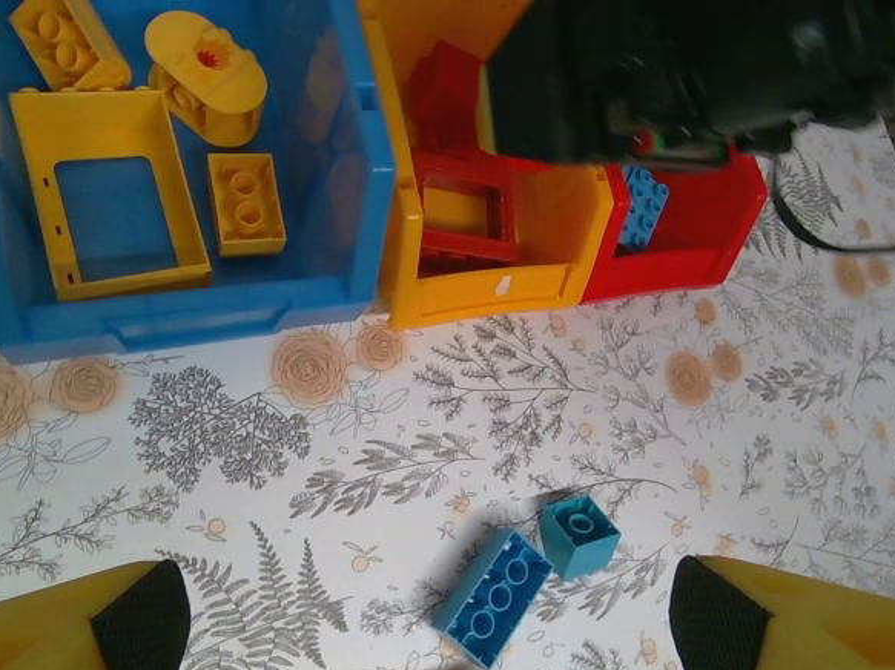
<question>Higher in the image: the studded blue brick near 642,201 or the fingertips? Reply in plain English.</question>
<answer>The studded blue brick near 642,201 is higher in the image.</answer>
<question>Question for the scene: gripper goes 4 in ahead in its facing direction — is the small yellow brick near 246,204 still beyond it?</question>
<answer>Yes</answer>
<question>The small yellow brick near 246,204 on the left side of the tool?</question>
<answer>Yes</answer>
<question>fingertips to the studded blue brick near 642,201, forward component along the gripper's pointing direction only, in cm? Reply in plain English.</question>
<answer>In the pointing direction, the distance still to close between the jaws and the studded blue brick near 642,201 is 34.1 cm.</answer>
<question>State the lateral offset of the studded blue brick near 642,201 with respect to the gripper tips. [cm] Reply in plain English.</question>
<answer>Compared with the fingertips, the studded blue brick near 642,201 sits off to the side by 14.9 cm to the right.</answer>
